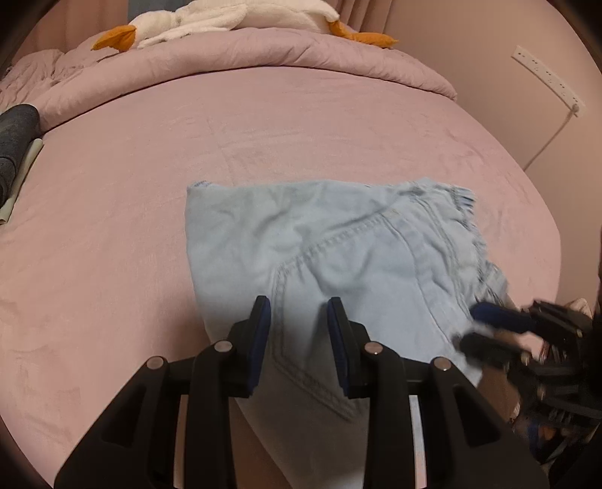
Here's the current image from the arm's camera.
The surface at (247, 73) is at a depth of 32.4 cm.
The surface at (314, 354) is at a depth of 10.3 cm.
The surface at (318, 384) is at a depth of 9.7 cm.
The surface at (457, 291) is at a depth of 13.2 cm.
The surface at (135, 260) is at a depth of 12.9 cm.
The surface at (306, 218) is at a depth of 13.3 cm.
